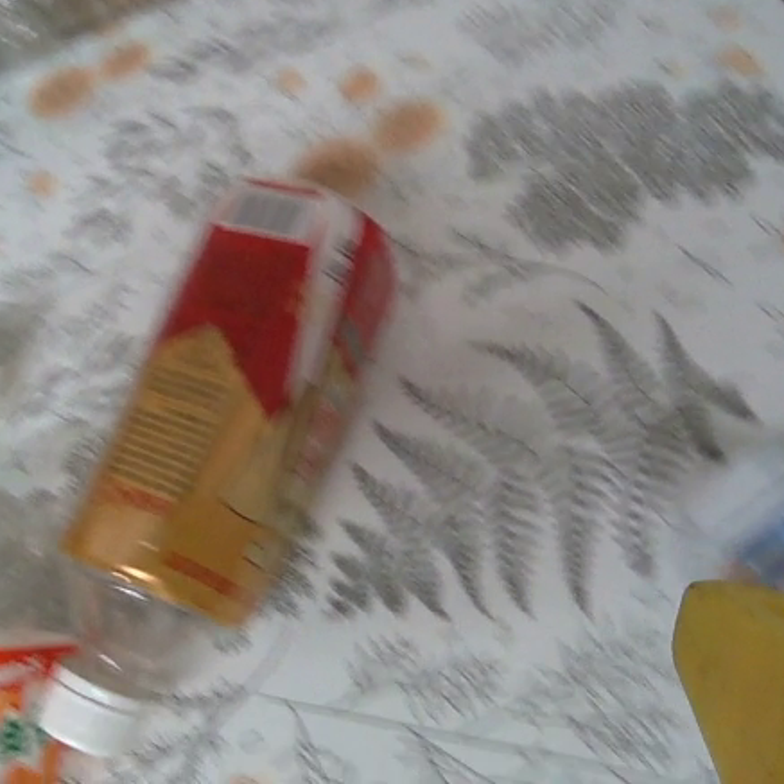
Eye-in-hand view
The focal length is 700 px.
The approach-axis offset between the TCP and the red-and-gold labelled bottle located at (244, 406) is 111 millimeters.
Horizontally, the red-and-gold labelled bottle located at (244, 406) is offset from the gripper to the left.
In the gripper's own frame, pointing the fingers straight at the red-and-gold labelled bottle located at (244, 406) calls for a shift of 23 millimeters left and 30 millimeters down.
